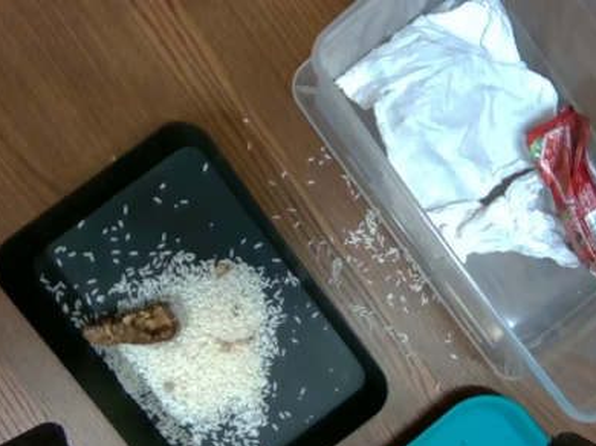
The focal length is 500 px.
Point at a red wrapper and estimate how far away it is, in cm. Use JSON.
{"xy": [558, 138], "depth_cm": 38.1}
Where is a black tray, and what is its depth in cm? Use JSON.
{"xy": [327, 376], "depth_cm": 41.5}
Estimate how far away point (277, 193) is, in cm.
40.6
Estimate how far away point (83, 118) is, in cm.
38.9
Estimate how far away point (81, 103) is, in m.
0.388
